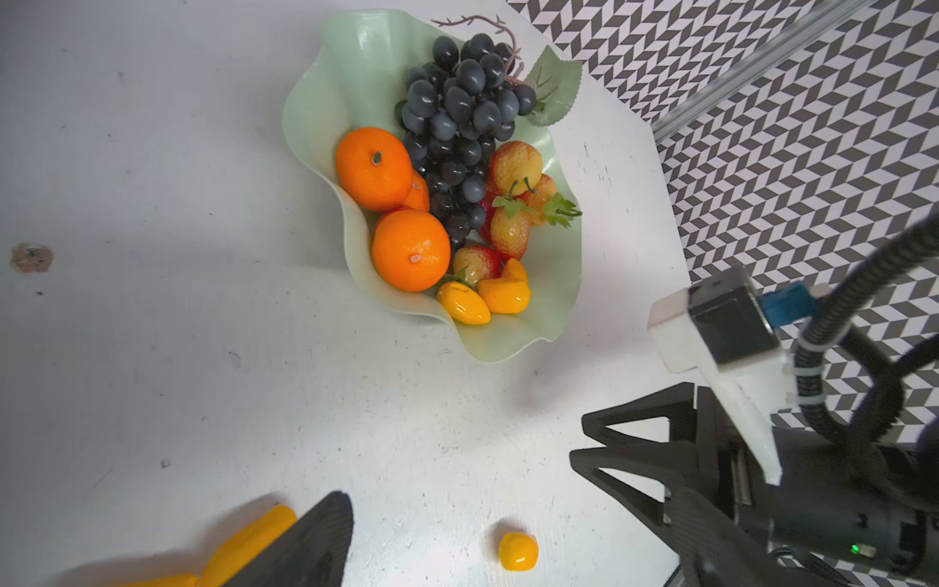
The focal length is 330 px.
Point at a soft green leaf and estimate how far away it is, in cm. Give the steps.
Pixel: (552, 78)
Opposite edges: (532, 124), (565, 60)
Span in the image = √((565 − 532)² + (124 − 60)²) = 72 px
Actual span ≈ 5.4 cm
Distance from the camera = focal length × actual span ÷ span in the image = 330 × 5.4 ÷ 72 = 24.8 cm
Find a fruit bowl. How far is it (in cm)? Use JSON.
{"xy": [347, 92], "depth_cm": 19.2}
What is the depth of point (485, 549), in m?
0.24
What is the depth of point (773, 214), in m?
0.63
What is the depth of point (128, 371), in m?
0.14
